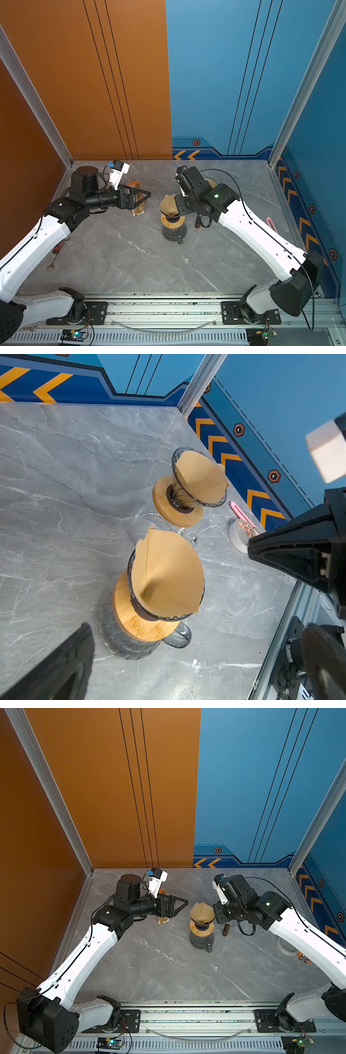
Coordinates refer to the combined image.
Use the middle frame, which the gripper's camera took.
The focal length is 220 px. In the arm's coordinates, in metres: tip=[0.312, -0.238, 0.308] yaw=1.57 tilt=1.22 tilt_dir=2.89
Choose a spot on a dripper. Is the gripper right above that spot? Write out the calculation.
Dripper: pixel (176, 617)
Going straight down, the gripper lands at: (71, 681)
Gap right in the picture: about 0.055 m
Gap up in the picture: about 0.042 m
Picture right, in the arm's axes = (cos(yaw), sin(yaw)) = (cos(1.57), sin(1.57)) = (0.001, 1.000)
Picture up, in the arm's axes = (-sin(yaw), cos(yaw)) = (-1.000, 0.001)
Move = gap right * picture right + gap up * picture up = 0.055 * (0.001, 1.000) + 0.042 * (-1.000, 0.001) = (-0.042, 0.055) m
Target = tip + move = (0.312, -0.238) + (-0.042, 0.055) = (0.270, -0.183) m
Distance to move = sqrt((-0.042)^2 + 0.055^2) = 0.069 m
Lined up (within 0.02 m)? 0.069 >= 0.02, so no
